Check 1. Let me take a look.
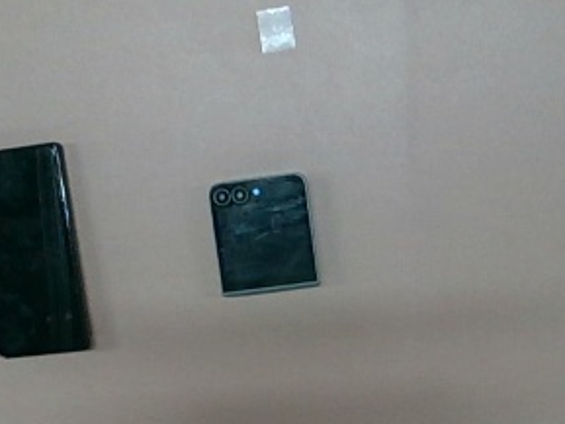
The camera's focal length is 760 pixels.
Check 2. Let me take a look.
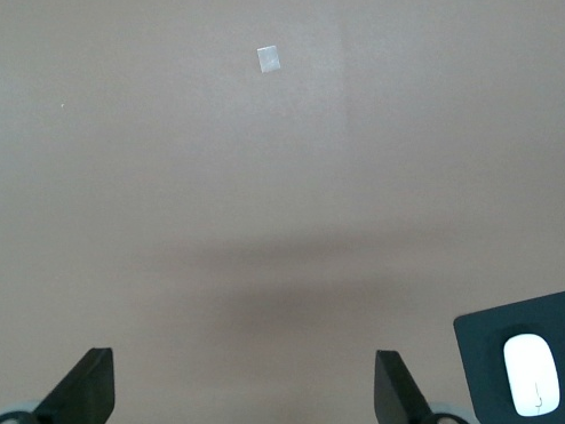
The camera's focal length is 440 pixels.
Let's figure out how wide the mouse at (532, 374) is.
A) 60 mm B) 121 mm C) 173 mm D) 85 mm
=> A
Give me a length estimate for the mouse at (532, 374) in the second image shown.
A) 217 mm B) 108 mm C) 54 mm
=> B
